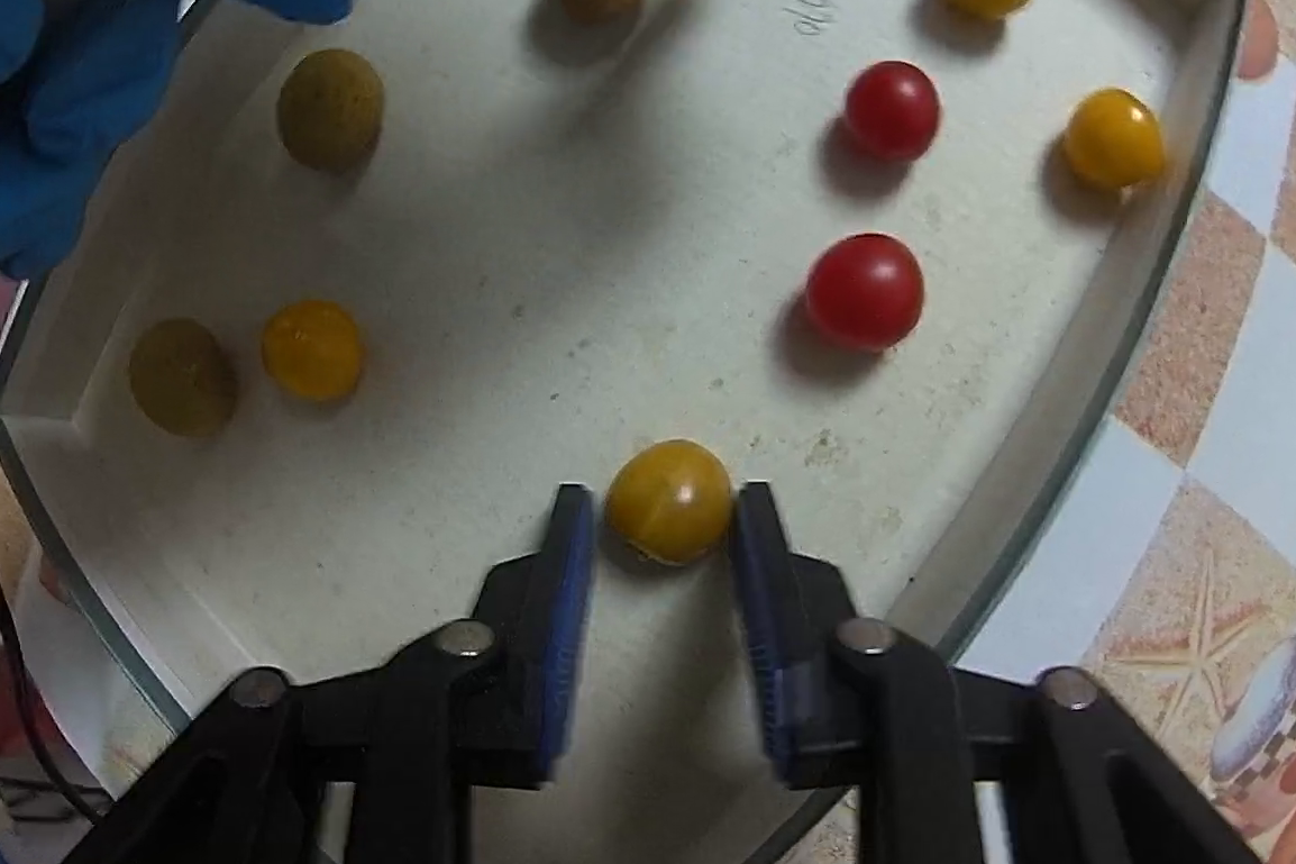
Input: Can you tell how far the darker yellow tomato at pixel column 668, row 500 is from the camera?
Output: 114 millimeters
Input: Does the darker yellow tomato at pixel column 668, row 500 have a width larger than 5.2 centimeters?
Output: nope
